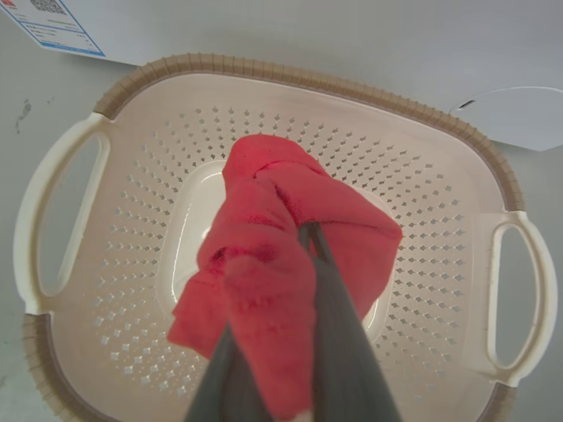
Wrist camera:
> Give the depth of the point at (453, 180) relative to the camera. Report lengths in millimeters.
The depth is 235mm.
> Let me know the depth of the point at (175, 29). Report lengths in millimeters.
Depth: 251mm.
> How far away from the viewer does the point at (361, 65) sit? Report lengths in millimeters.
253mm from the camera.
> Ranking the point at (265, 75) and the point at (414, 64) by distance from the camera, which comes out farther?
The point at (414, 64).
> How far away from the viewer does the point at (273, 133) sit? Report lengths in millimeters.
Roughly 265mm from the viewpoint.
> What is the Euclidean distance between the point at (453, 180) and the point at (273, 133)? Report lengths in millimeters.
approx 162mm
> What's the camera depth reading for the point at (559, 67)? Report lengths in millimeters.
It's about 202mm away.
